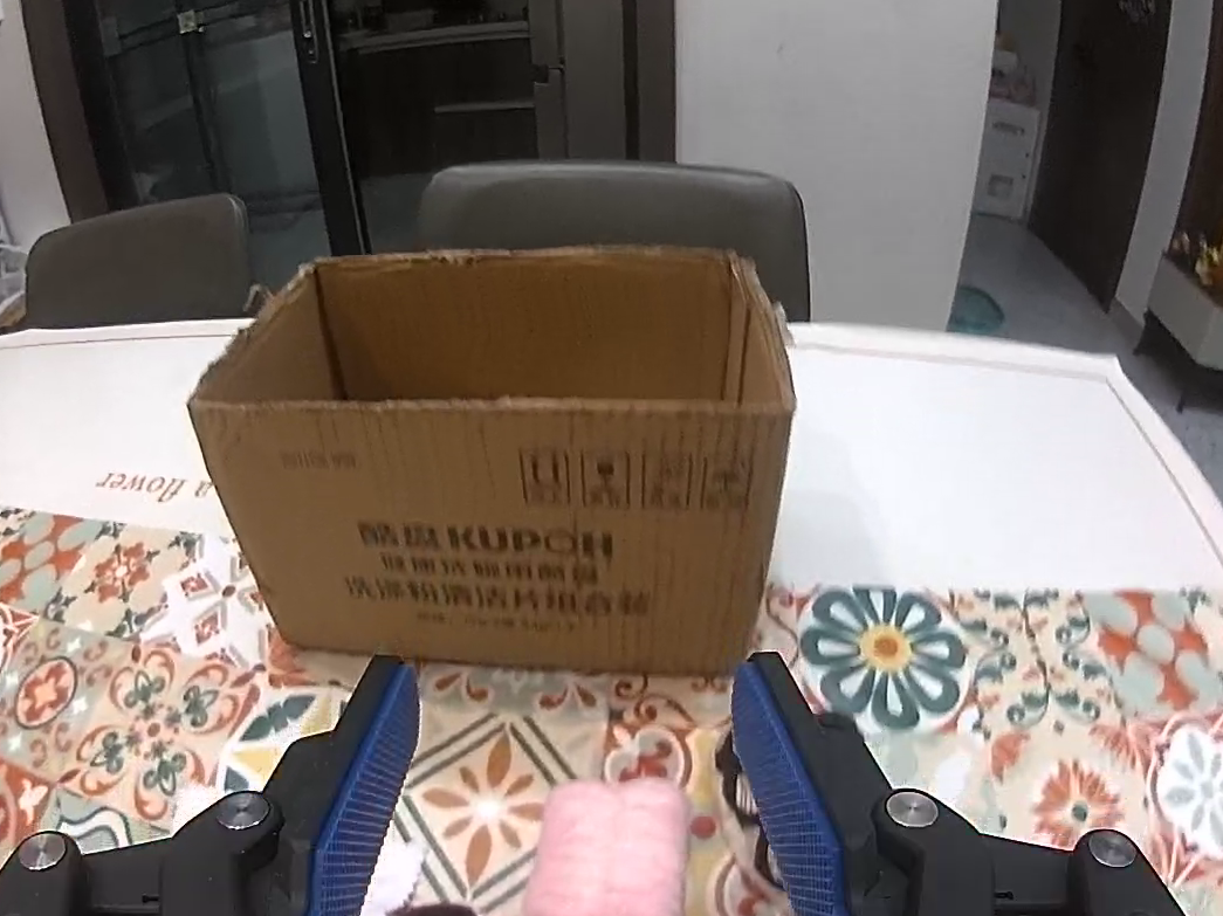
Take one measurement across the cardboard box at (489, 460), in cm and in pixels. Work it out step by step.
True size: about 20.6 cm
Edges: (484, 663), (496, 252)
Size in the image = sqrt((496 - 484)^2 + (663 - 252)^2) = 411 px
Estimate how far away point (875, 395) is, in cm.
51.1
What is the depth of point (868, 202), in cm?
124.4
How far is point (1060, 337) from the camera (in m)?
2.053
